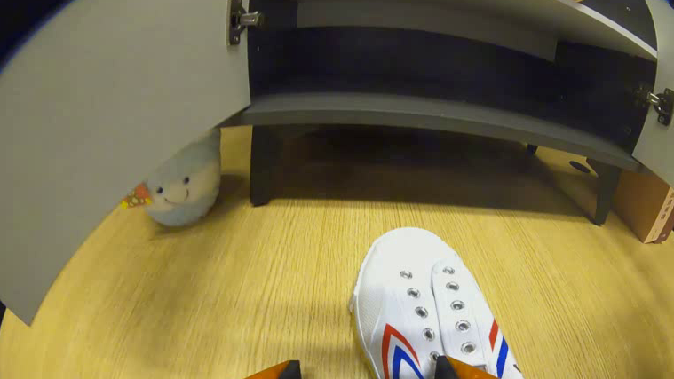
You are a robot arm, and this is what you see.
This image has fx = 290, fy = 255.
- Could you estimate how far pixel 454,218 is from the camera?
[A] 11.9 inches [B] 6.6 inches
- [A] 11.9 inches
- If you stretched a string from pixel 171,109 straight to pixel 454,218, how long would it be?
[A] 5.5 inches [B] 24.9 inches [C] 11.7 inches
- [C] 11.7 inches
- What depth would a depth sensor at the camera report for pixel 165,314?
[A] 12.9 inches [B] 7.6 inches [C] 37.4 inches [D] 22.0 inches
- [B] 7.6 inches
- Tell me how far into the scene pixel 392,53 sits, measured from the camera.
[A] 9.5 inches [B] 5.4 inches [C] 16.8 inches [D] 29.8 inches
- [C] 16.8 inches
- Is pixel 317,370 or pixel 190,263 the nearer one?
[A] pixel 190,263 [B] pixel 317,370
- [B] pixel 317,370
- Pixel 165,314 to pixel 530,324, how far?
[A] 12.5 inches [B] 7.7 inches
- [A] 12.5 inches
